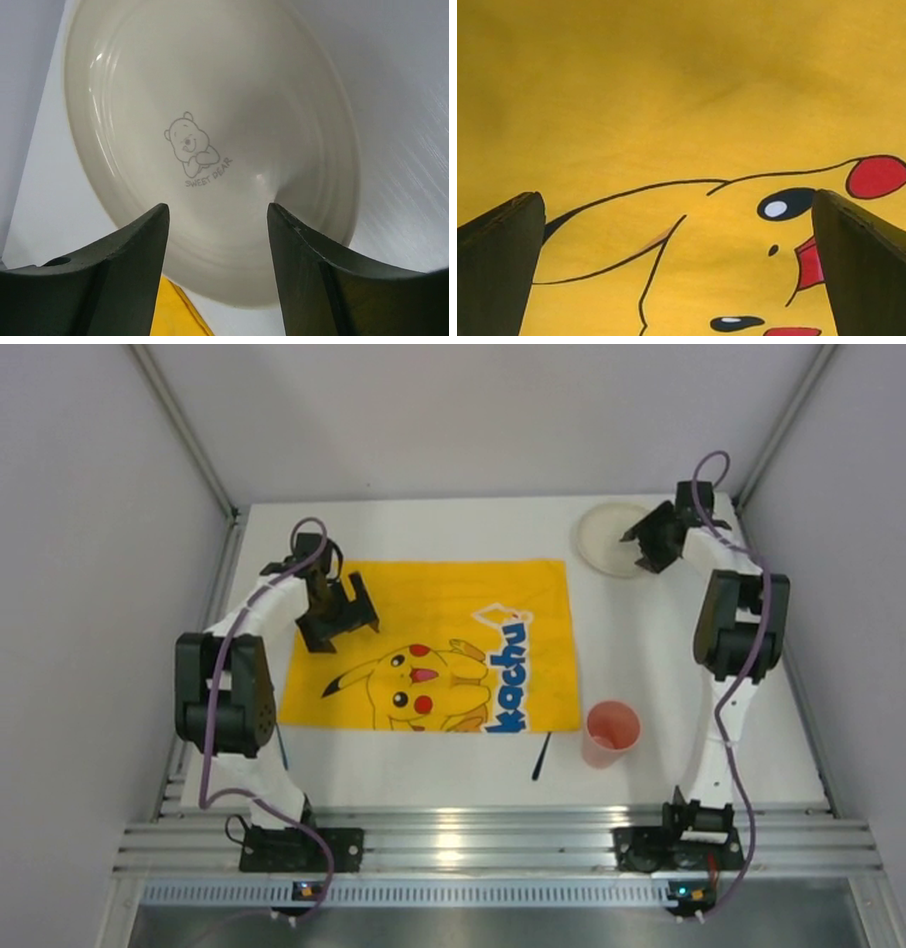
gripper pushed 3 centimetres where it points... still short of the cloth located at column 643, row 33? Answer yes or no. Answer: Yes
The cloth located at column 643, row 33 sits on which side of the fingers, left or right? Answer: Left
